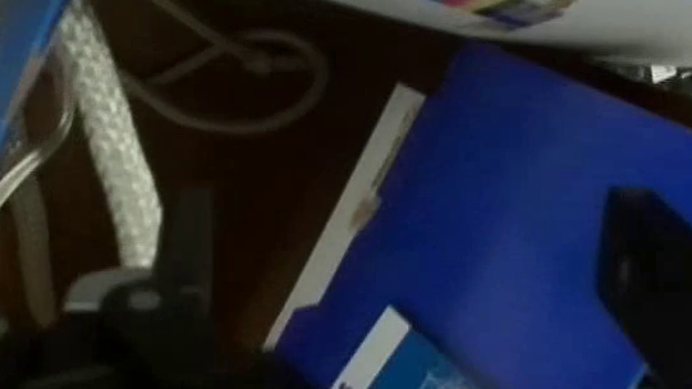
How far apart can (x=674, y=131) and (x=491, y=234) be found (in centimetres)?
5.0

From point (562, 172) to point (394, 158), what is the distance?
0.193 feet

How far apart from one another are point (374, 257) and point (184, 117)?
0.538ft

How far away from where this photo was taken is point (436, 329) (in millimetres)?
252

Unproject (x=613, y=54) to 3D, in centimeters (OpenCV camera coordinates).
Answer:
(6.5, -3.5, 23.8)

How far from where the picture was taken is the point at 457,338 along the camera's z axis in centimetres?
24.8

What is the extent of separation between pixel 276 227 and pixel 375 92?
0.079 meters

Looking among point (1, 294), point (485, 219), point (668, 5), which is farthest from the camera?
point (1, 294)

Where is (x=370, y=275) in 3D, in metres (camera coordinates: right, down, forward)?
(0.006, 0.023, 0.272)

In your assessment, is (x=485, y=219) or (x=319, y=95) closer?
(x=485, y=219)

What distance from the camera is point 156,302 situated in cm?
12.0

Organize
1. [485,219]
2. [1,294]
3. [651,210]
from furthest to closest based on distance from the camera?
[1,294] → [485,219] → [651,210]

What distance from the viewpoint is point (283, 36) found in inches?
16.22

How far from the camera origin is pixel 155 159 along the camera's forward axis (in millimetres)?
411

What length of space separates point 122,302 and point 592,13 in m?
0.138

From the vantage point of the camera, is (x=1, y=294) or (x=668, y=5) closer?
(x=668, y=5)

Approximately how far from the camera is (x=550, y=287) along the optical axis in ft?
0.759

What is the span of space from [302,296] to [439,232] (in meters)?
0.056

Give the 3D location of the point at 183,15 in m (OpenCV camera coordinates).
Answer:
(-0.069, -0.076, 0.389)

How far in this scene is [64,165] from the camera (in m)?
0.391

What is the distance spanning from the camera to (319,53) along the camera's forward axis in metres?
0.422

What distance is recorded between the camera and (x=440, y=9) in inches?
8.94

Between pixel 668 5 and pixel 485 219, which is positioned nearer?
pixel 668 5
